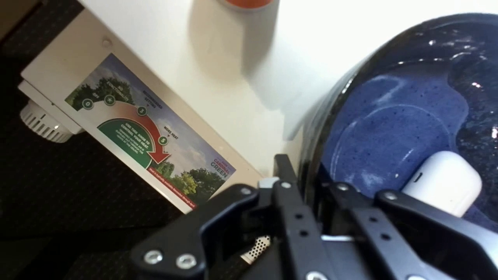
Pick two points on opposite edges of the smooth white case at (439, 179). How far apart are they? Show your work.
Real span ≈ 4.0 cm
Edges: (420, 166), (471, 203)
Span in the image = √((471 - 420)² + (203 - 166)²) = 63 px
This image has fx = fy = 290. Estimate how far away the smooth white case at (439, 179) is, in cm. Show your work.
Depth = focal length × real span / span in the image = 290 × 4.0 / 63 = 18.4 cm
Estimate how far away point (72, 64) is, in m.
0.318
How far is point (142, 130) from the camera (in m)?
0.342
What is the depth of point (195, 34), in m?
0.179
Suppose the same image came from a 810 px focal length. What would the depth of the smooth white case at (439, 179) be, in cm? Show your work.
Depth = focal length × real span / span in the image = 810 × 4.0 / 63 = 51.4 cm
